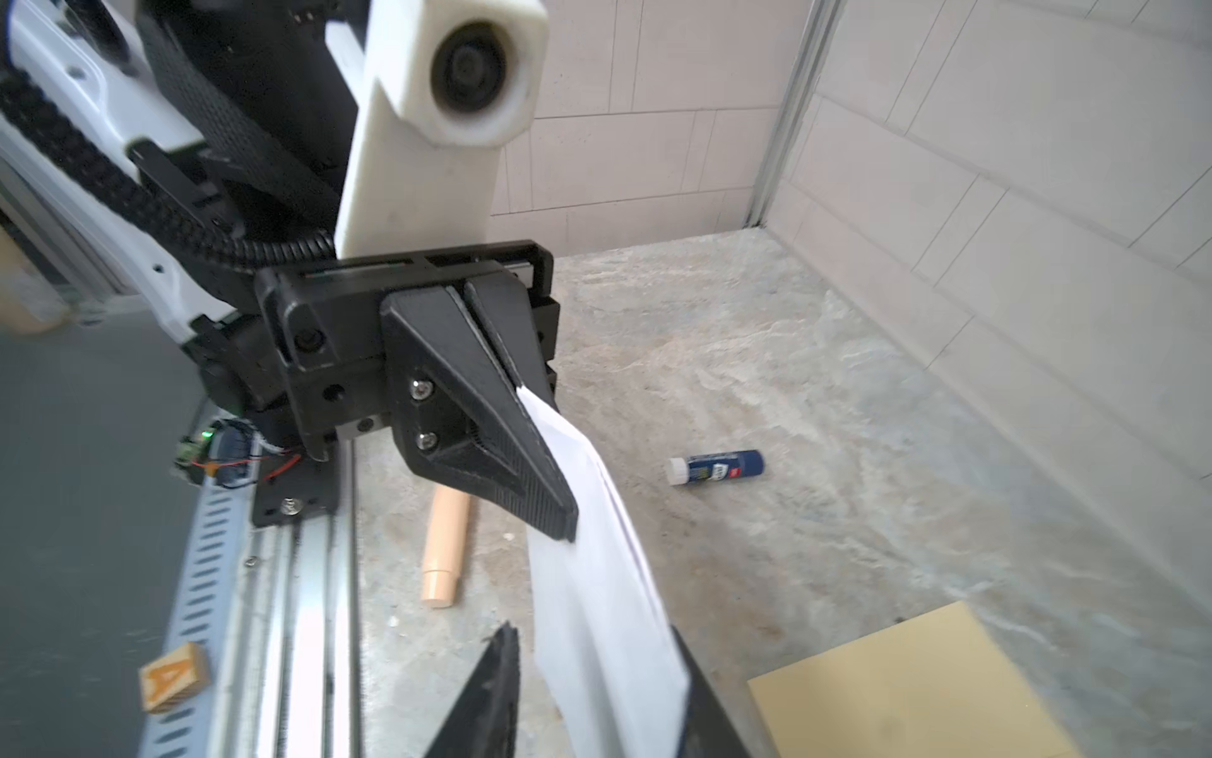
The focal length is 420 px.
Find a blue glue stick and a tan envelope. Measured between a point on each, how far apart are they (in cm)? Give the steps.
Blue glue stick: at (718, 465), depth ≈ 42.8 cm
Tan envelope: at (920, 690), depth ≈ 33.6 cm
Offset across the image ≈ 20.3 cm
Depth offset = 42.8 − 33.6 = 9.2 cm
Straight-line distance = √(offset across the image² + depth offset²) = √(20.3² + 9.2²) = 22.3 cm
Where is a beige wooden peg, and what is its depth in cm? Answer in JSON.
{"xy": [446, 544], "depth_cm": 35.9}
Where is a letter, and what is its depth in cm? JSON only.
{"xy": [591, 592], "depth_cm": 10.7}
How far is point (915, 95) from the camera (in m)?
0.551
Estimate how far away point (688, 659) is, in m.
0.078
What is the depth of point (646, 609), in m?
0.083
